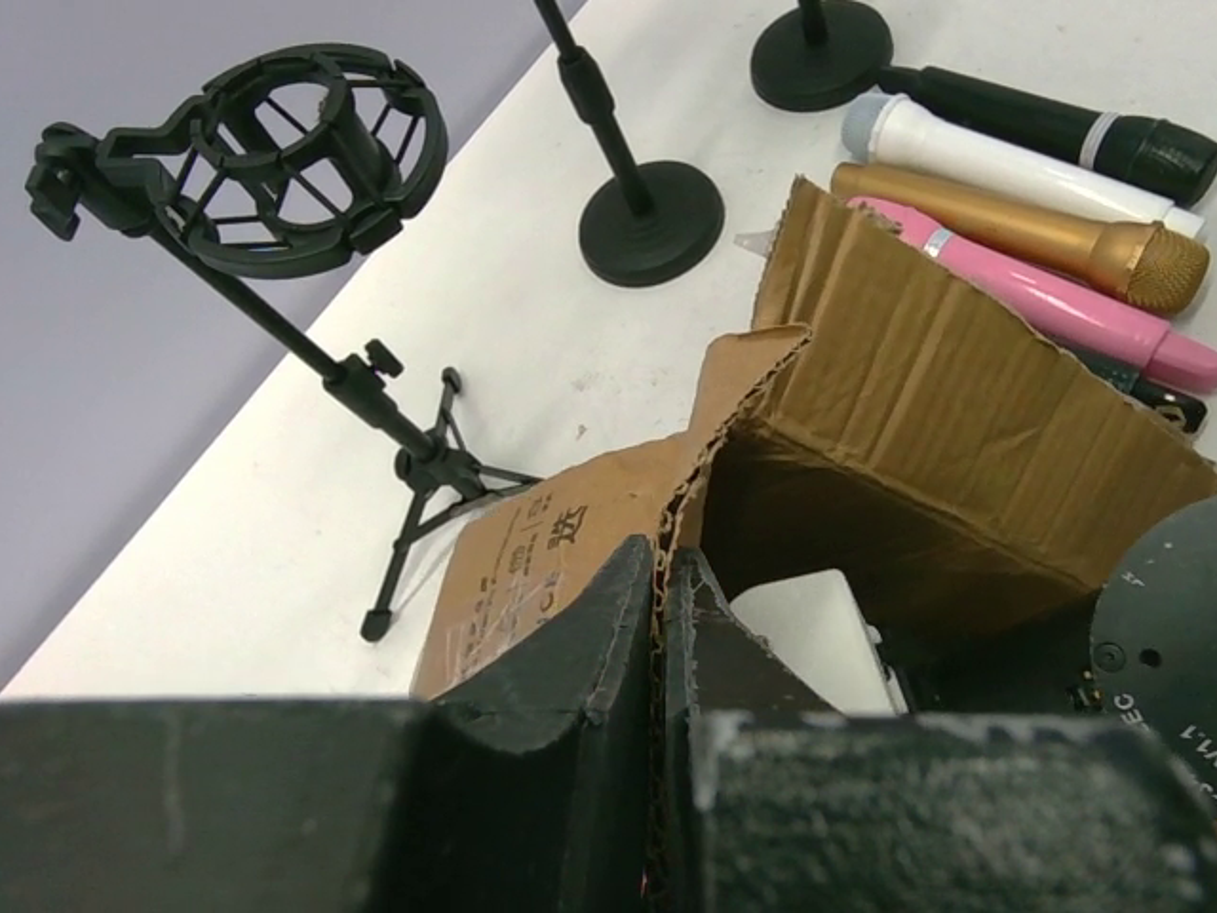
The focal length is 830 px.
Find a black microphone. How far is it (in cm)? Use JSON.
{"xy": [1159, 156], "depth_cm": 47.6}
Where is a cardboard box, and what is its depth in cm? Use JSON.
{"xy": [907, 451], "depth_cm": 24.3}
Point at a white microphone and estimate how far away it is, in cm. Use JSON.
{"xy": [896, 134], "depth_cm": 53.5}
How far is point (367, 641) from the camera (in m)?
0.522
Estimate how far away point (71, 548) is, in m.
0.597
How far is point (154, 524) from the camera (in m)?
0.618
